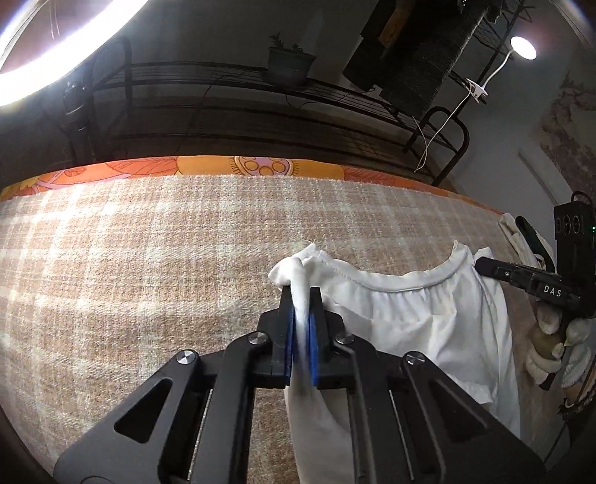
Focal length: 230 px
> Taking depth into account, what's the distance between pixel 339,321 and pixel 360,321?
46 millimetres
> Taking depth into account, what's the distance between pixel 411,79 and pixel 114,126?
990 millimetres
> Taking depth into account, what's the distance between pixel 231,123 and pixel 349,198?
754 millimetres
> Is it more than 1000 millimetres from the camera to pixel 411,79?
No
